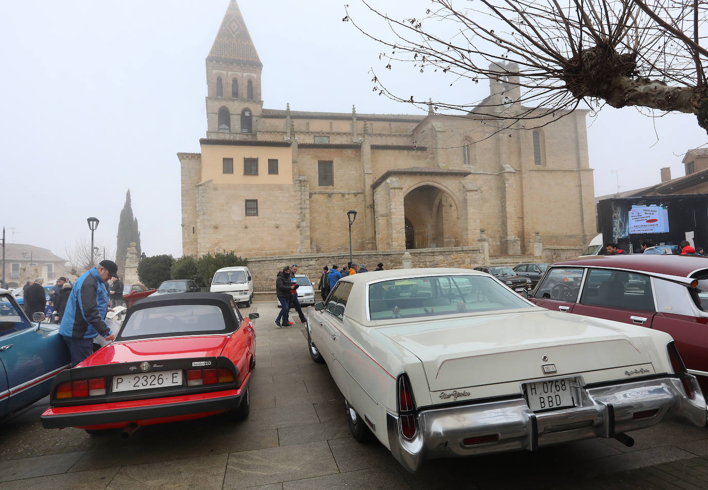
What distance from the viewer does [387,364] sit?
91.4 inches

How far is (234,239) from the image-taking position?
28.0 metres

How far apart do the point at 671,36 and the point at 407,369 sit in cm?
450

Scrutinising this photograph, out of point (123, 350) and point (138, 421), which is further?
point (123, 350)

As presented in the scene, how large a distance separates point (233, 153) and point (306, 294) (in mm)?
17687

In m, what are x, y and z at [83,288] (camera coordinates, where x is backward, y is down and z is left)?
(-4.28, 0.49, 3.09)

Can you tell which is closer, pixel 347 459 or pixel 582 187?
pixel 347 459

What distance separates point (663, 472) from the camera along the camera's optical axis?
8.57 feet

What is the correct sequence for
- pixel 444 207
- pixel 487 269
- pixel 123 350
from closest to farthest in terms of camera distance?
pixel 123 350 < pixel 487 269 < pixel 444 207

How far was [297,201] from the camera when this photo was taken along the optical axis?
29.6 meters

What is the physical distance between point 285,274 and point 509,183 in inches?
1170

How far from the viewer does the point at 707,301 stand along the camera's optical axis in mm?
3521

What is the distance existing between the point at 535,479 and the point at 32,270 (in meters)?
50.1

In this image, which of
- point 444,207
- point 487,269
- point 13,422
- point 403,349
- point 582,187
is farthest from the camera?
point 582,187

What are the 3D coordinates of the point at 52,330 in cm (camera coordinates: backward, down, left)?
(-452, 104, 365)

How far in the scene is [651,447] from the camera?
2.98m

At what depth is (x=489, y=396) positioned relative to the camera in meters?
2.14

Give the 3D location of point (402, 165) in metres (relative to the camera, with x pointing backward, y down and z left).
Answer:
(-33.69, -7.16, -4.38)

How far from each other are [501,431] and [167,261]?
96.8 ft

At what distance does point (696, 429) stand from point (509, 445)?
2509 mm

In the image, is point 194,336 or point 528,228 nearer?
point 194,336

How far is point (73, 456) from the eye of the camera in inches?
128

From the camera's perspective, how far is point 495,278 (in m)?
4.04
